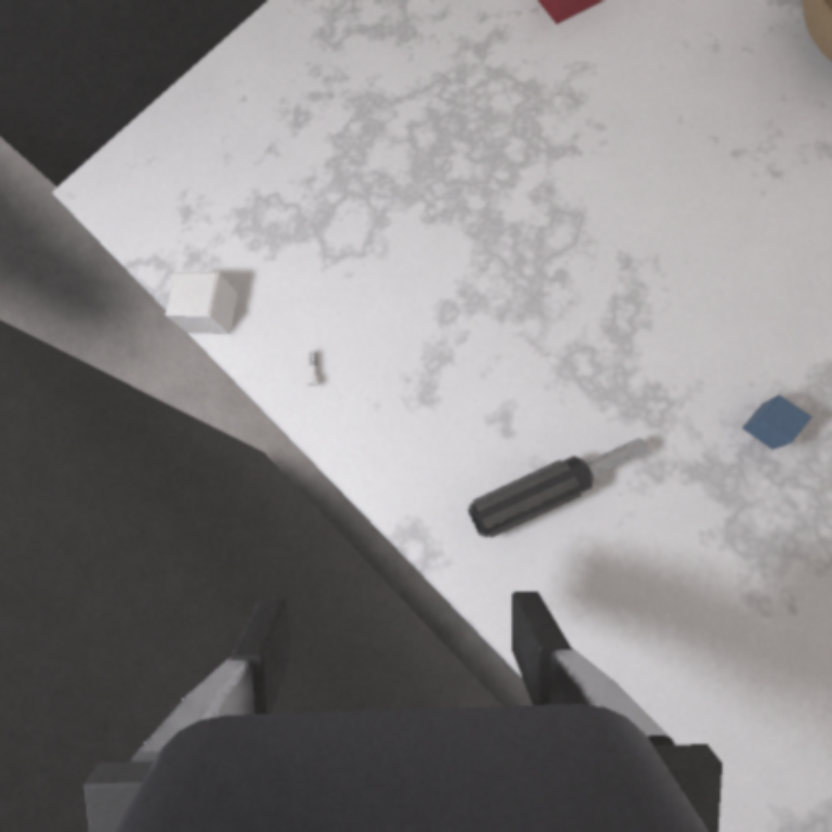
Tell me how to nudge the arm so it's aiming right at the cube at column 777, row 422.
Answer:
right: 20.0 cm / up: 5.1 cm
Tell me how to nudge the arm so it's aiming right at the bolt.
Answer:
left: 5.3 cm / up: 7.5 cm
Tell me how to nudge the arm so it's aiming right at the spot at column 188, row 134.
Answer:
left: 16.1 cm / up: 25.3 cm
Tell me how to nudge the arm so it's aiming right at the screwdriver.
Answer:
right: 7.8 cm / up: 1.4 cm
